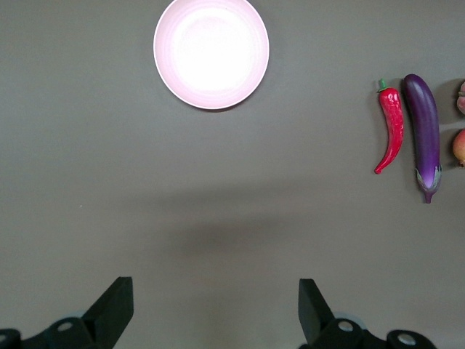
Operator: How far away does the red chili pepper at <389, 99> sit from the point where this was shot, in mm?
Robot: 508 mm.
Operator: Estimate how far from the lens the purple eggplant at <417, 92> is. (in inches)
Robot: 19.6 in.
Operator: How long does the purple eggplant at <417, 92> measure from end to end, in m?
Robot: 0.224 m.
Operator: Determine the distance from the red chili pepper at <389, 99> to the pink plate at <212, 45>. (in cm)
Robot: 33.4 cm.
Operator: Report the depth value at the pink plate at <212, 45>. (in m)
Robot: 0.494 m.
